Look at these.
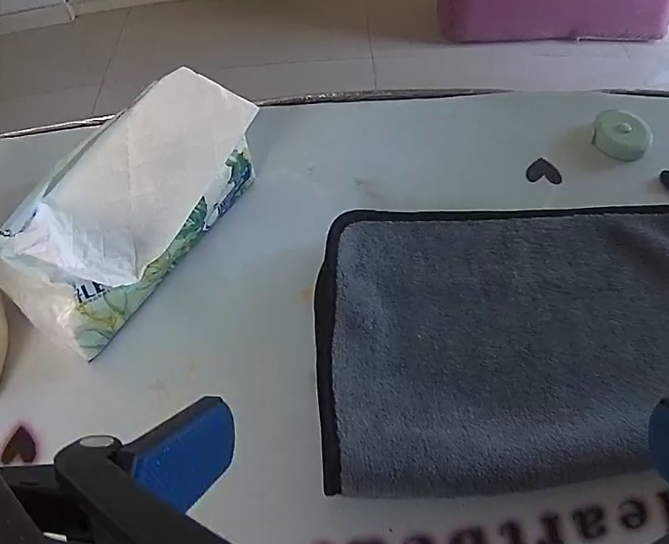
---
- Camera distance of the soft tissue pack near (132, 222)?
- 36.9 cm
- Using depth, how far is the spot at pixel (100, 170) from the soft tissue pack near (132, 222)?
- 4.2 cm
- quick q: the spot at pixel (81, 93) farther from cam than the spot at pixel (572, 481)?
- Yes
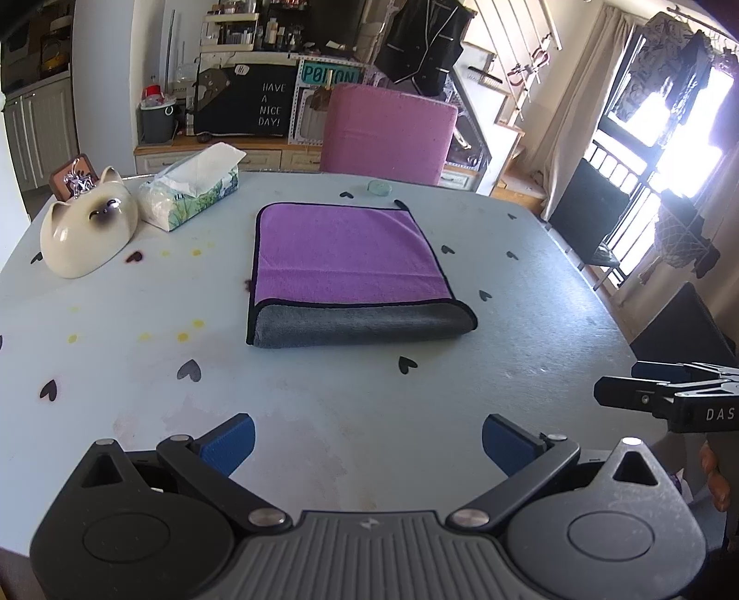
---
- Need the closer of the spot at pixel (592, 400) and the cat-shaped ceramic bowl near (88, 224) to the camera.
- The cat-shaped ceramic bowl near (88, 224)
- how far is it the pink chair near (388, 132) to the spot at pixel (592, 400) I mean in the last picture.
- 180.5 cm
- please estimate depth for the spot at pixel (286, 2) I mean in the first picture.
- 188.6 cm
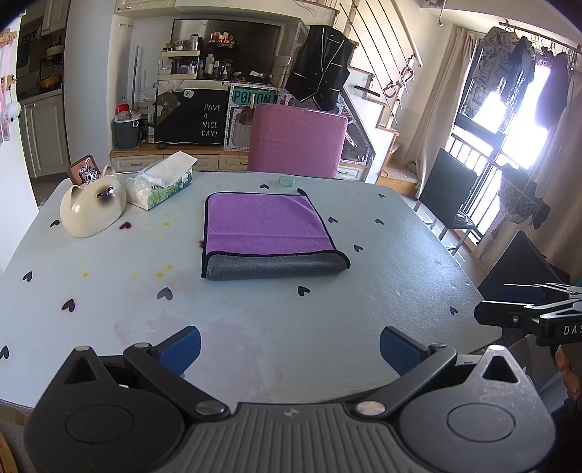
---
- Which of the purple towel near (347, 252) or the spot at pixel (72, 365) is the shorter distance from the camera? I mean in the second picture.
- The spot at pixel (72, 365)
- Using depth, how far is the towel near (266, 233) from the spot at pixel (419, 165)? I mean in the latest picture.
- 293.8 cm
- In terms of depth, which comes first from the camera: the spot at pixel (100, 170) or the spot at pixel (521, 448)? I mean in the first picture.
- The spot at pixel (521, 448)
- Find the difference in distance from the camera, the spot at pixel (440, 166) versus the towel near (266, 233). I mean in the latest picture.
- 105.8 cm
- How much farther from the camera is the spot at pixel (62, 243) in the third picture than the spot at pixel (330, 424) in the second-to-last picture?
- 10.2 cm
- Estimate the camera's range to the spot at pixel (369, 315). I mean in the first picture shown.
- 37.3 cm
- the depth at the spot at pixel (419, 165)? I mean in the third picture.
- 281.6 cm
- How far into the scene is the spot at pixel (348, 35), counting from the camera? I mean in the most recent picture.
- 155.8 cm
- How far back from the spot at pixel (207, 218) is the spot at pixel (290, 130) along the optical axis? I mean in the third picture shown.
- 128.1 cm
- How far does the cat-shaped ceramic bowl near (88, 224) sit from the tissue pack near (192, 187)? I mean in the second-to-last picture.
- 18.8 cm
